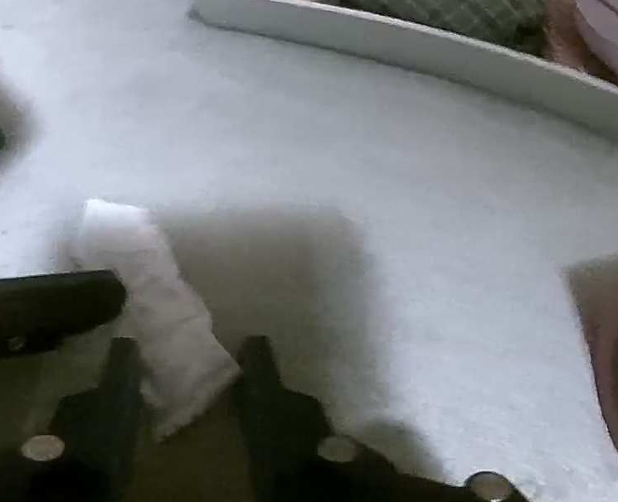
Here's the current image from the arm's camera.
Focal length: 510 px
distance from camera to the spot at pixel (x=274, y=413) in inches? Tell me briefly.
The spot at pixel (x=274, y=413) lies at roughly 3.6 inches from the camera.

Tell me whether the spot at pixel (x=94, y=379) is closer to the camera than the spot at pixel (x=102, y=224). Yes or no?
yes

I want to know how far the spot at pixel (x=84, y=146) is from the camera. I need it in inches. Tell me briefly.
The camera is separated from the spot at pixel (x=84, y=146) by 6.5 inches.

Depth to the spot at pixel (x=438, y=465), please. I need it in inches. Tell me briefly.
The spot at pixel (x=438, y=465) is at a depth of 4.4 inches.

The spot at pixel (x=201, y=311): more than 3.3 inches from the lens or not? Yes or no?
yes

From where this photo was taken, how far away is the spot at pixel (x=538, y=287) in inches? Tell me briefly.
The z-distance from the camera to the spot at pixel (x=538, y=287) is 5.7 inches.

